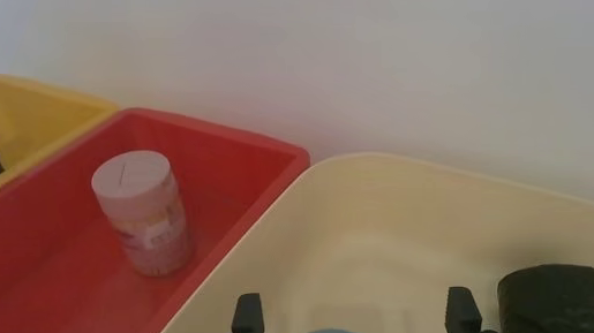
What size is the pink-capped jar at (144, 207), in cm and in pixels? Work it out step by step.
Actual size ≈ 8.5 cm
Edge pixels: (122, 154), (172, 271)
Apparent size = sqrt((172 - 122)^2 + (271 - 154)^2) = 127 px
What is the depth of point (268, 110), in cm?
36.7
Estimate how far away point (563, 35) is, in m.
0.233
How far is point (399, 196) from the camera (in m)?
0.290
